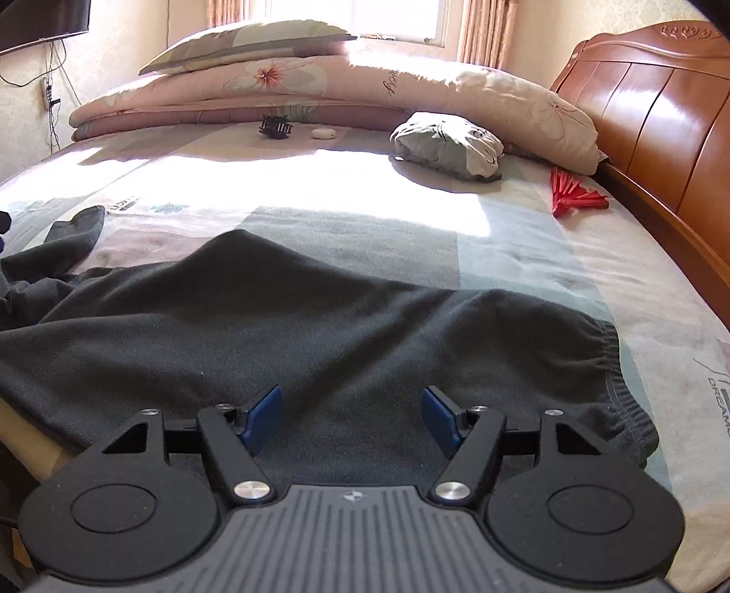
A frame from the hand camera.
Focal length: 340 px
Looking at this photo, what's the depth of the surface at 452,378?
(A) 20.6cm (B) 68.5cm (C) 37.5cm (D) 124.9cm
Answer: (A)
Need the closer of the surface at 143,92 and the surface at 160,270 to the camera.
(A) the surface at 143,92 (B) the surface at 160,270
Answer: (B)
Tell me the distance from the viewpoint to the surface at 615,146.
(A) 110.5cm (B) 68.3cm
Answer: (B)
What's the z-distance of the surface at 425,27 from the camera?
(A) 373.2cm (B) 177.3cm (C) 84.2cm
Answer: (B)
What's the spatial distance between the surface at 143,92 and the surface at 160,270?
(A) 770.6cm (B) 204.7cm (C) 397.2cm (D) 105.5cm
Answer: (D)
Tell me the distance from the viewpoint to the surface at 588,344.
(A) 20.2cm (B) 10.6cm (C) 5.6cm
Answer: (A)
